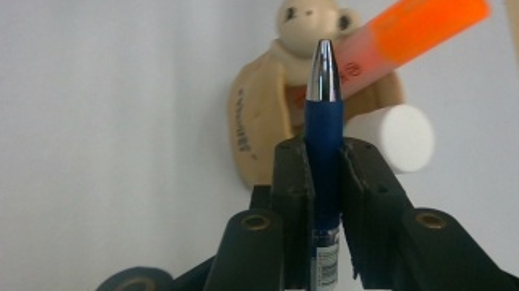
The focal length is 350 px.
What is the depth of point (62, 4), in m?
0.188
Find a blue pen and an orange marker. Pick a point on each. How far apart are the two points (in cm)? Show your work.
Blue pen: at (324, 99), depth ≈ 9.3 cm
Orange marker: at (443, 5), depth ≈ 13.1 cm
Offset in the image plane ≈ 6.3 cm
Depth offset = 13.1 − 9.3 = 3.8 cm
Straight-line distance = √(offset in the image plane² + depth offset²) = √(6.3² + 3.8²) = 7.4 cm
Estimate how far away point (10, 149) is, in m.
0.164
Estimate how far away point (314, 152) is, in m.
0.096
